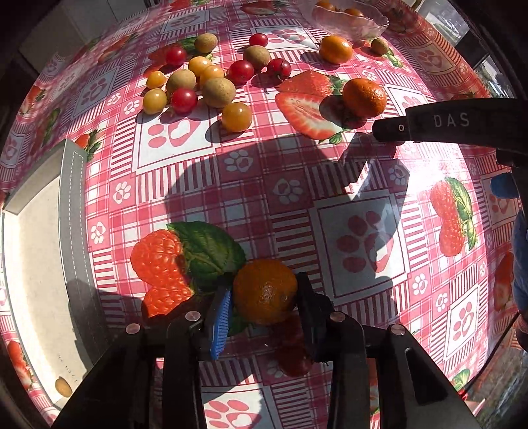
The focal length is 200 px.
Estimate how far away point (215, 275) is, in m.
0.128
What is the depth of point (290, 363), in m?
0.108
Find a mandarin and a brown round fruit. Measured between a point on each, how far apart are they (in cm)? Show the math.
Mandarin: at (264, 285), depth ≈ 10.0 cm
Brown round fruit: at (218, 91), depth ≈ 12.5 cm
Gap in the image plane ≈ 13.4 cm
Depth gap = 12.5 - 10.0 = 2.5 cm
Total distance = √(gap in the image plane² + depth gap²) = √(13.4² + 2.5²) = 13.6 cm
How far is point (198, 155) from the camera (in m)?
0.140
